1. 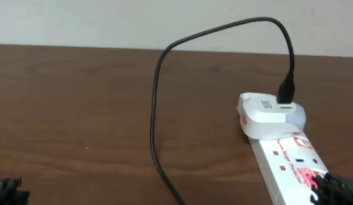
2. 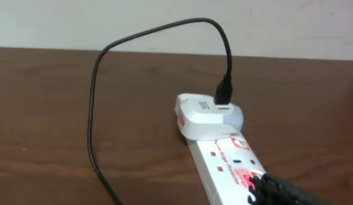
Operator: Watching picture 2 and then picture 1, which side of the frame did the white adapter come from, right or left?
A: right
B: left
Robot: B
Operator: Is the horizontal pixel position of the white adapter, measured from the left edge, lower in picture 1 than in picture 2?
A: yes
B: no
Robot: B
